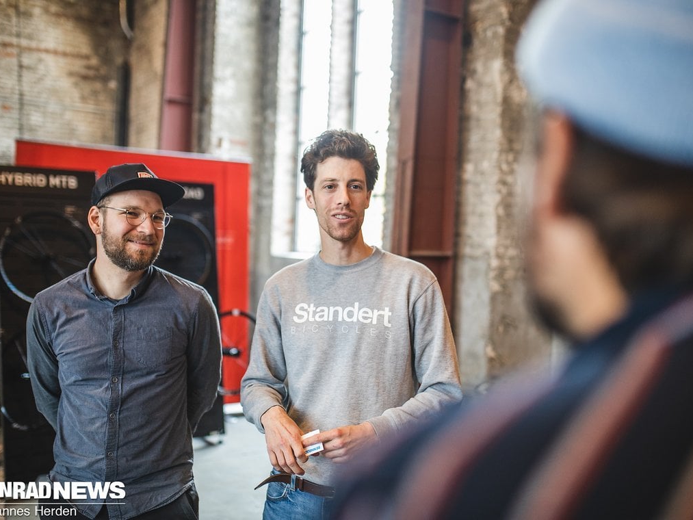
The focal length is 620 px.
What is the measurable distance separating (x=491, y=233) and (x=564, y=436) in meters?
4.63

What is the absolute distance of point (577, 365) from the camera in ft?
1.45

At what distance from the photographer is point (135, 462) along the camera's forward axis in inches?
75.5

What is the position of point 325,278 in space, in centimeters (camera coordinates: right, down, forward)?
(-6, 6, 186)

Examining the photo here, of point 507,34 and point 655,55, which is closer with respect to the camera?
point 655,55

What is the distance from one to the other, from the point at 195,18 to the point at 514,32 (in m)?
5.19

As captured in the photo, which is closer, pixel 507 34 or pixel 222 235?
pixel 507 34

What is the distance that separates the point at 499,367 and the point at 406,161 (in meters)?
1.86

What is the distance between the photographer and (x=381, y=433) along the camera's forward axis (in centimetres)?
159

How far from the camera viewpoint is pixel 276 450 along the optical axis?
1.63 metres

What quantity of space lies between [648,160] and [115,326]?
72.0 inches

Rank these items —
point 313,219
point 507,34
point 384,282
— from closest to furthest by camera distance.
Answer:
1. point 384,282
2. point 507,34
3. point 313,219

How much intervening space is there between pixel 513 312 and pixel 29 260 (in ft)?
11.4

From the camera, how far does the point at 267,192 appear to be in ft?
26.2

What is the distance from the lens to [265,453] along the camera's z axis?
15.6 ft

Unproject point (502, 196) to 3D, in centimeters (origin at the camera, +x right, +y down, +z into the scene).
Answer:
(122, -50, 488)

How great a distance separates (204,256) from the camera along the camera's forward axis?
15.8ft

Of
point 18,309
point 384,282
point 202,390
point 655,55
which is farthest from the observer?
point 18,309

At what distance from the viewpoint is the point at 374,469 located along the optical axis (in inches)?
19.3

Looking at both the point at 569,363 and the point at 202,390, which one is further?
the point at 202,390

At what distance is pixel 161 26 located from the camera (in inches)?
347

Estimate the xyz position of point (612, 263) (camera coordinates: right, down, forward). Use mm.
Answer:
(195, 3, 457)

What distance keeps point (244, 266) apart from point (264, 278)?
6.78 feet
